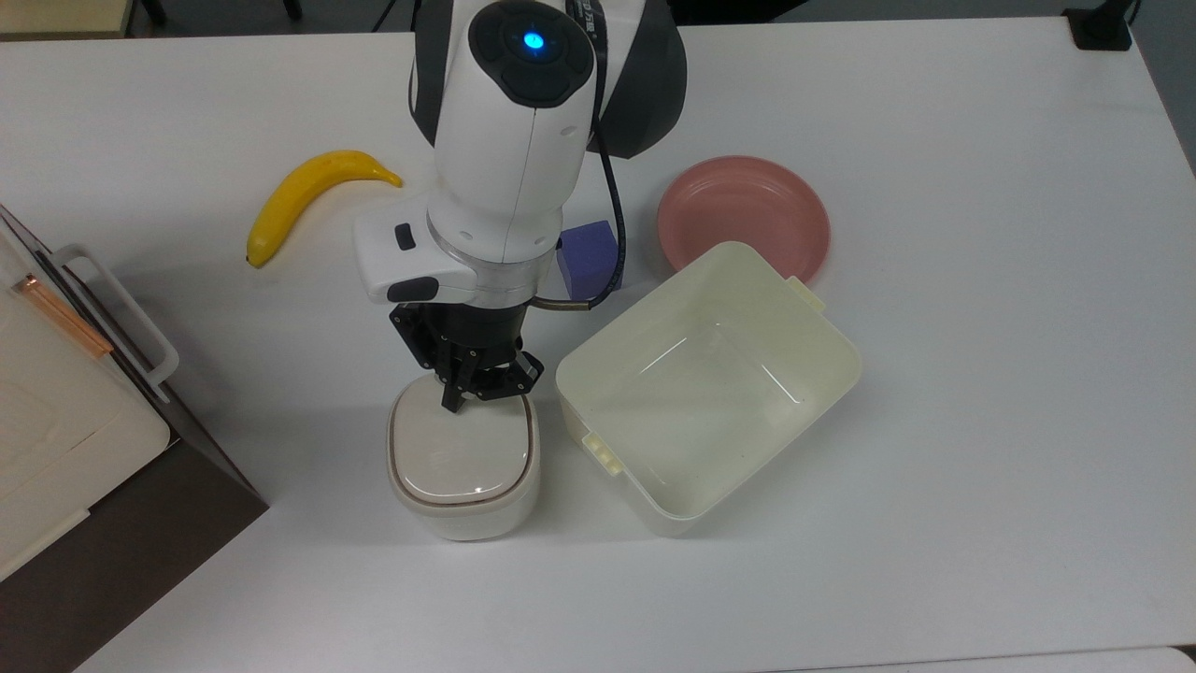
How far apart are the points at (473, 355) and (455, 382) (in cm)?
6.1
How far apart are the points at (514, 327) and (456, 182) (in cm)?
14.8
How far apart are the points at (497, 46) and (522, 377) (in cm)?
27.6
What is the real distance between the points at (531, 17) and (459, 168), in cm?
9.0
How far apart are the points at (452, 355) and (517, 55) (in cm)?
28.1
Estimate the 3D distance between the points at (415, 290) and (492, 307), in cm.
5.3
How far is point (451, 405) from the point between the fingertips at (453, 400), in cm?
1.4
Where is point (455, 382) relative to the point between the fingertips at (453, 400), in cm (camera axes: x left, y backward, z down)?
-0.9, 4.2, -1.8
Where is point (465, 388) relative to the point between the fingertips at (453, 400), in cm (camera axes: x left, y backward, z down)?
-1.7, 4.3, -1.3
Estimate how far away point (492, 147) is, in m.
0.446
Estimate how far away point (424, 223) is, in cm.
53.4
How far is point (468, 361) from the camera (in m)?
0.634
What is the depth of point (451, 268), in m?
0.519
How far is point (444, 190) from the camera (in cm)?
49.5
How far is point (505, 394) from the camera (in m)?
0.658
